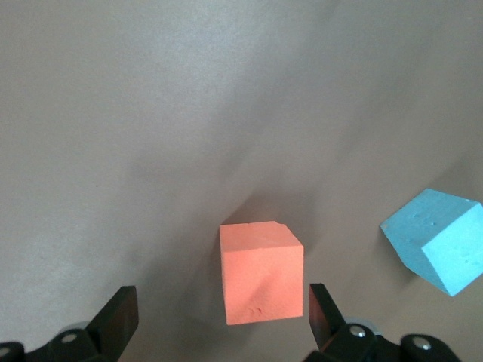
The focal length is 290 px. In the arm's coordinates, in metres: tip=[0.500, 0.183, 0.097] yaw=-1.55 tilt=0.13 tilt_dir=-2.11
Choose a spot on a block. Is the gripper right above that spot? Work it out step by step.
Block: pixel (262, 254)
Going straight down, the gripper lands at: (219, 244)
Error right in the image ≈ 0.031 m
Error up in the image ≈ -0.004 m
Image right, in the arm's axes = (cos(yaw), sin(yaw)) = (cos(-1.55), sin(-1.55)) = (0.021, -1.000)
Image up, in the arm's axes = (-sin(yaw), cos(yaw)) = (1.000, 0.021)
Move = error right · image right + error up · image up = 0.031 · (0.021, -1.000) + (-0.004) · (1.000, 0.021) = (-0.003, -0.031) m
New position = tip + move = (0.500, 0.183) + (-0.003, -0.031) = (0.497, 0.152) m
Distance to move = √((-0.003)² + (-0.031)²) = 0.031 m
Lined up (within 0.02 m)? 0.031 ≥ 0.02, so no
